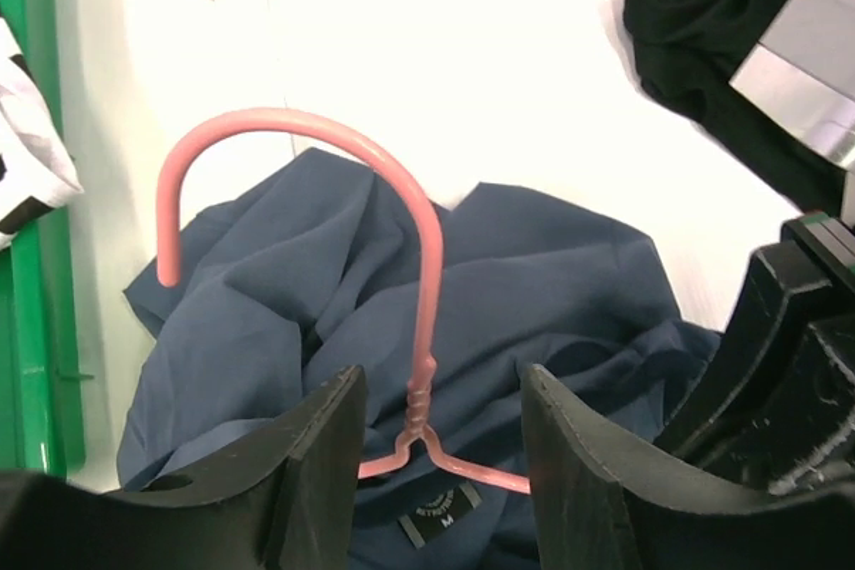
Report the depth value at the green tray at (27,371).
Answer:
24.2 cm
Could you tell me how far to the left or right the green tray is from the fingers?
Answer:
left by 18.3 cm
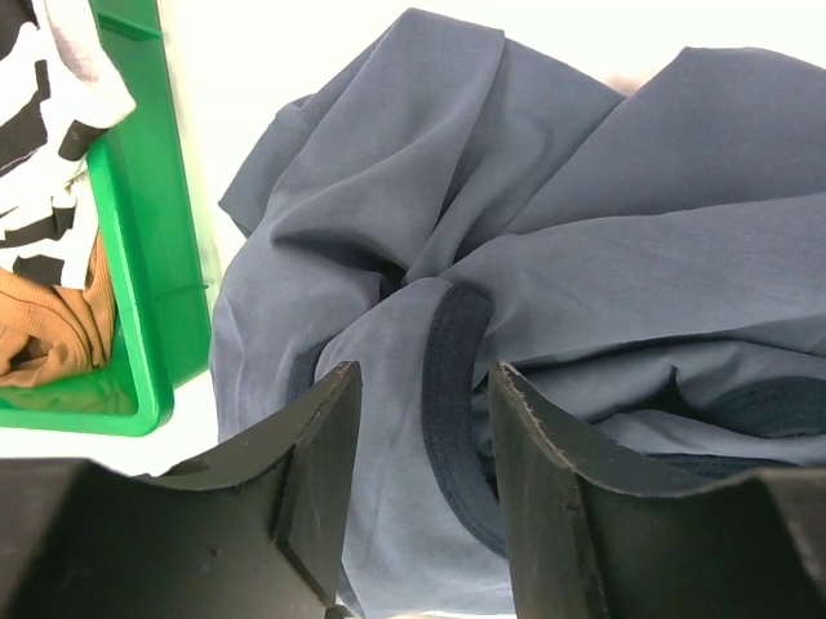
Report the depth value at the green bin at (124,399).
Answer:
26.5 cm
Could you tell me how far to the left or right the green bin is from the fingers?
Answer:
left by 15.8 cm
